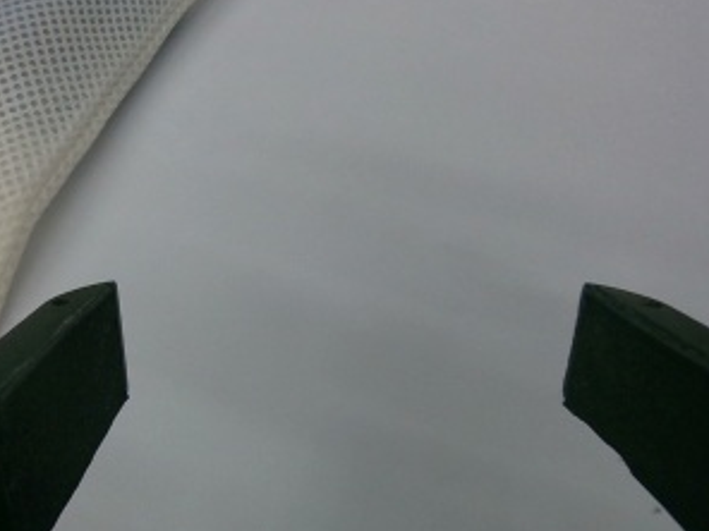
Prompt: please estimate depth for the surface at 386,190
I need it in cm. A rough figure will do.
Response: 20

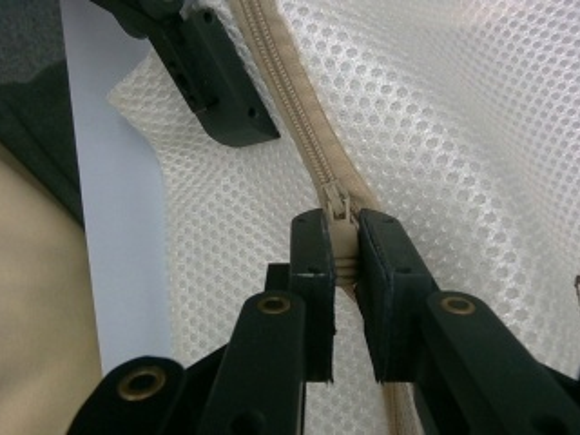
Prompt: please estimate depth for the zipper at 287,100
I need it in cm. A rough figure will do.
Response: 10

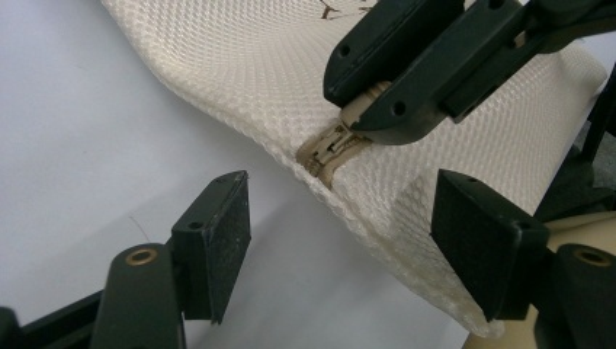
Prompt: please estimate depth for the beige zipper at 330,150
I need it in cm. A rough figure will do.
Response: 9

